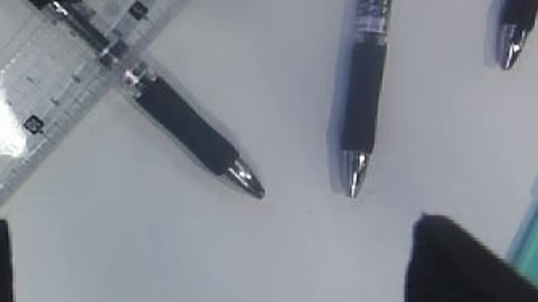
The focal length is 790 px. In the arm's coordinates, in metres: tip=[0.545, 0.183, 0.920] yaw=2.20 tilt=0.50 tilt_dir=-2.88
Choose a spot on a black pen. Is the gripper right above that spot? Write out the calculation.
Black pen: pixel (92, 42)
Spot straight below the gripper: (119, 202)
Offset right in the image: about -0.011 m
Offset up in the image: about 0.053 m
Image right, in the arm's axes = (cos(yaw), sin(yaw)) = (cos(2.20), sin(2.20)) = (-0.589, 0.808)
Image up, in the arm's axes = (-sin(yaw), cos(yaw)) = (-0.808, -0.589)
Move = offset right * image right + offset up * image up = -0.011 * (-0.589, 0.808) + 0.053 * (-0.808, -0.589) = (-0.036, -0.040) m
New position = tip + move = (0.545, 0.183) + (-0.036, -0.040) = (0.509, 0.143) m
Length of the move = sqrt((-0.036)^2 + (-0.040)^2) = 0.054 m
Lined up (within 0.02 m)? 0.054 >= 0.02, so no
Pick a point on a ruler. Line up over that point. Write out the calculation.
Ruler: pixel (69, 68)
Spot straight below the gripper: (119, 202)
Offset right in the image: about -0.018 m
Offset up in the image: about 0.044 m
Image right, in the arm's axes = (cos(yaw), sin(yaw)) = (cos(2.20), sin(2.20)) = (-0.589, 0.808)
Image up, in the arm's axes = (-sin(yaw), cos(yaw)) = (-0.808, -0.589)
Move = offset right * image right + offset up * image up = -0.018 * (-0.589, 0.808) + 0.044 * (-0.808, -0.589) = (-0.025, -0.040) m
New position = tip + move = (0.545, 0.183) + (-0.025, -0.040) = (0.520, 0.143) m
Length of the move = sqrt((-0.025)^2 + (-0.040)^2) = 0.047 m
Lined up before moving (within 0.02 m)? 0.047 >= 0.02, so no
